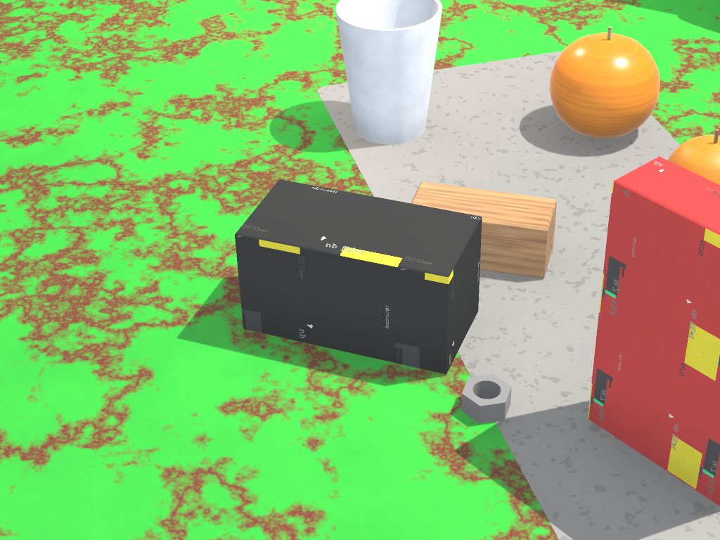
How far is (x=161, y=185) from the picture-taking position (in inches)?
38.27

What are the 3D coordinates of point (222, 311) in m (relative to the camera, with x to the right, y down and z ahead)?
(-0.088, 0.026, 0.845)

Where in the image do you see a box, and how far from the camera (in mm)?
(360, 274), 768 mm

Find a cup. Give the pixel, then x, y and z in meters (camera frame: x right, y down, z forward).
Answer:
(389, 65), at (0.021, -0.150, 0.965)

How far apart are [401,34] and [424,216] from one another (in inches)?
8.05

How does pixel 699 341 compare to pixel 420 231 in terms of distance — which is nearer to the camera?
pixel 699 341

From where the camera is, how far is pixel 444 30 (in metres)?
1.177

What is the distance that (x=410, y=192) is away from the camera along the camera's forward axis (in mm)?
956

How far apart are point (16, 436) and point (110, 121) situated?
0.369 meters

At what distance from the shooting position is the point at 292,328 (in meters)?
0.812

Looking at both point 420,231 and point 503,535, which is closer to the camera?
point 503,535

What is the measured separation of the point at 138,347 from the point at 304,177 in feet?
0.724

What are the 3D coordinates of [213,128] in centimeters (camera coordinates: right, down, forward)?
(-11.6, -11.2, 104.0)

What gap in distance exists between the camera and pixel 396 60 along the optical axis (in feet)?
3.156

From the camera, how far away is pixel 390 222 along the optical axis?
79.2 cm

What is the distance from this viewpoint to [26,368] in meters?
0.802

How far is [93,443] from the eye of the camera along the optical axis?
0.746 metres

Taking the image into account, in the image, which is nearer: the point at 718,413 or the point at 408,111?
the point at 718,413

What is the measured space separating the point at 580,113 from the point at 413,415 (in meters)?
0.325
